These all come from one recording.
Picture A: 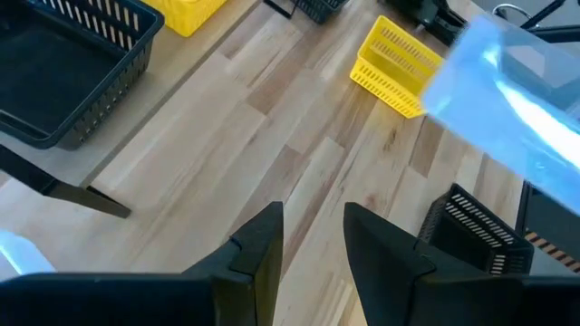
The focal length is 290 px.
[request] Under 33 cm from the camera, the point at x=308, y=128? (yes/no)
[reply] No.
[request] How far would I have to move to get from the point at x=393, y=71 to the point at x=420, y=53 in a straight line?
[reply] 5.2 cm.
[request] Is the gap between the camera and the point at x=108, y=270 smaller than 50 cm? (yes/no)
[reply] Yes.
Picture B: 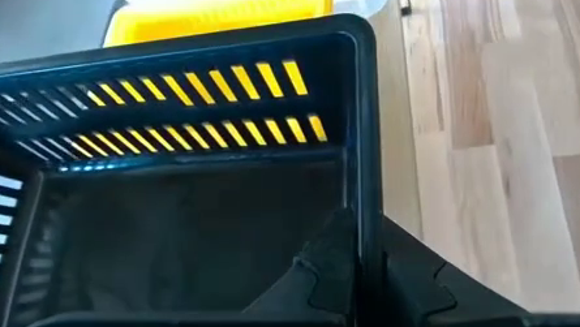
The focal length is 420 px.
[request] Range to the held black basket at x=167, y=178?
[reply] 18.6 cm.
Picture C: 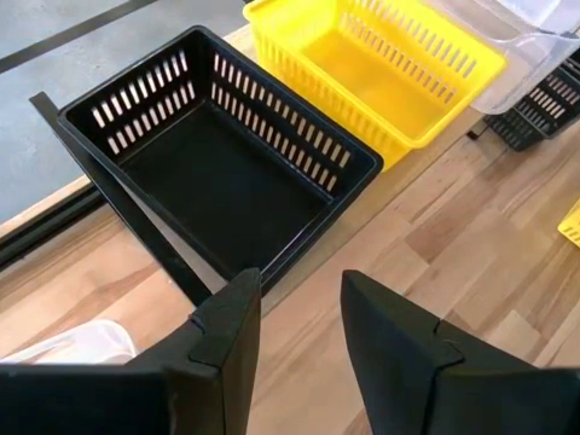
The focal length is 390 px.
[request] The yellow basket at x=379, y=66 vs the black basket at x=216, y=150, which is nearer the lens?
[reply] The black basket.
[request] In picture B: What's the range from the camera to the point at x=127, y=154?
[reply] 19.3 cm.
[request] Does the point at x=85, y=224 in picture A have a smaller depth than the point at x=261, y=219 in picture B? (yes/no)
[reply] No.
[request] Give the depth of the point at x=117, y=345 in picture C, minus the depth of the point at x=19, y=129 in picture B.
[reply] 17.1 cm.
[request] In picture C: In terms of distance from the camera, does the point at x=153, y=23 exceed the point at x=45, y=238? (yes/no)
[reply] Yes.
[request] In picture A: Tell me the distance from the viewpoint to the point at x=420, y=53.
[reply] 50.3 cm.
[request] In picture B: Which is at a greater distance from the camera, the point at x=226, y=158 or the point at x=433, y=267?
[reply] The point at x=226, y=158.
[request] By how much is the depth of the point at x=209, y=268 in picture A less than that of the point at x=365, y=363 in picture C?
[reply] 2.7 cm.
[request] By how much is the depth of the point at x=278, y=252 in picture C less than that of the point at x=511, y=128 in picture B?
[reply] 12.8 cm.
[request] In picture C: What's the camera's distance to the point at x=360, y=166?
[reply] 23.5 cm.
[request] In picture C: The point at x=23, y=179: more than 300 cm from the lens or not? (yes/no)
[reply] No.
